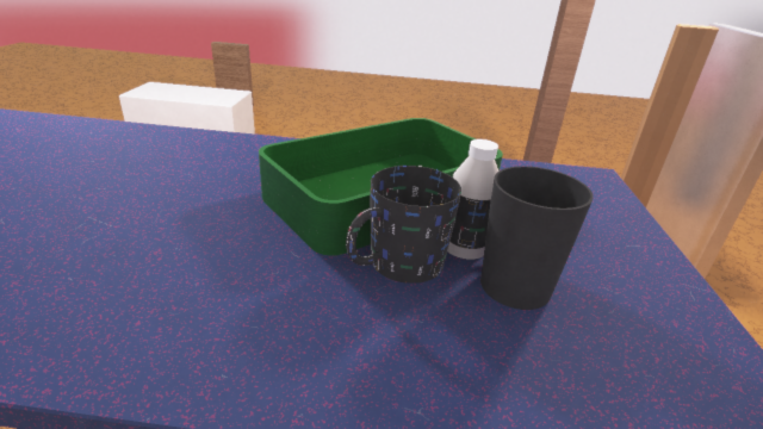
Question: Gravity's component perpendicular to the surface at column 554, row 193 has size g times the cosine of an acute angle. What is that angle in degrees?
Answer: ~86 degrees.

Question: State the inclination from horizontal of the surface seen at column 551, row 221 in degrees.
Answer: ~87 degrees.

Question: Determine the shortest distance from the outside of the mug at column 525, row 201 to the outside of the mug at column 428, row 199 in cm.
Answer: ~3 cm.

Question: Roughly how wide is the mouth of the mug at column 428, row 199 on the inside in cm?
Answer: ~10 cm.

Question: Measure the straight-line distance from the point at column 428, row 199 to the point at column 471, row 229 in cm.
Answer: ~6 cm.

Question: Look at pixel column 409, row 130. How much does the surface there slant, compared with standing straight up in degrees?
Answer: ~0 degrees.

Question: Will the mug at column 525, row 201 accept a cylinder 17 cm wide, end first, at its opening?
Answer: No.

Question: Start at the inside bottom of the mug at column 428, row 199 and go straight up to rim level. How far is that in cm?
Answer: ~9 cm.

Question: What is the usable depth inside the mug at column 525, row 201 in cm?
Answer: ~12 cm.

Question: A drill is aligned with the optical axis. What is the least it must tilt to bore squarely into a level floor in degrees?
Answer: ~60 degrees.

